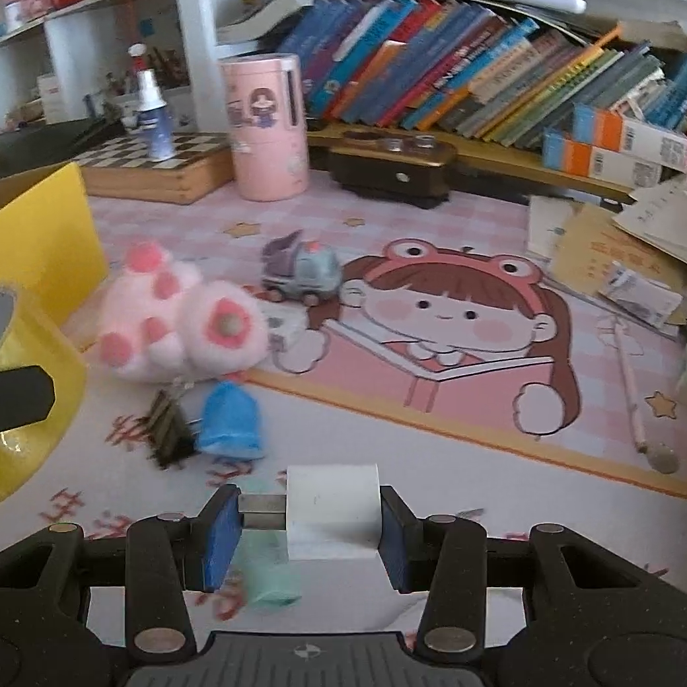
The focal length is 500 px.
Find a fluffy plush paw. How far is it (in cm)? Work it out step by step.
Position in the image: (184, 327)
Opposite edges: (214, 281), (233, 373)
Size in the image = sqrt((233 - 214)^2 + (373 - 281)^2) = 94 px
Actual size: about 5.6 cm
Distance from the camera = focal length * actual size / size in the image = 500 * 5.6 / 94 = 29.8 cm
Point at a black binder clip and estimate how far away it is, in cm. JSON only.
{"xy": [171, 432], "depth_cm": 27.0}
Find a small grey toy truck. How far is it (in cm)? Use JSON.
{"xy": [302, 268], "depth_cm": 35.6}
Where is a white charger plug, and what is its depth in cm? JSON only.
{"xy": [335, 512], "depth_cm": 11.7}
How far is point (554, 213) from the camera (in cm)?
46.5
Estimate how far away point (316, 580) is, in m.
0.22
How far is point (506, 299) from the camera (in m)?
0.36
